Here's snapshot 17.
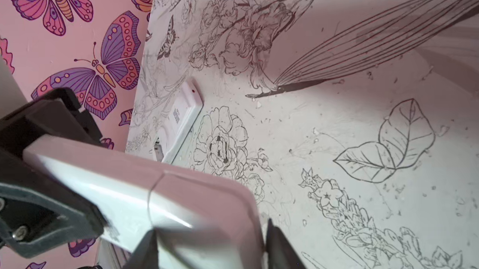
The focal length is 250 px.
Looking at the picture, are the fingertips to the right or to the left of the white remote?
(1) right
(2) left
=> (1)
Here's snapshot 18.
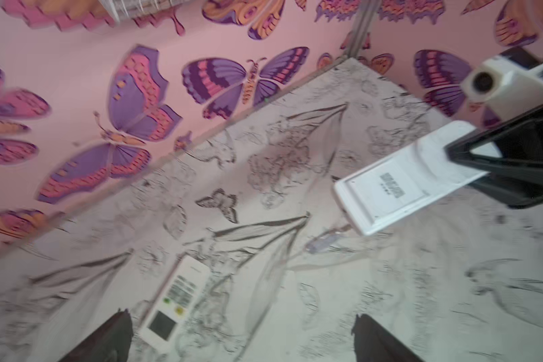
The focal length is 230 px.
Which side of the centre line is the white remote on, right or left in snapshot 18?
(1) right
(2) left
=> (2)
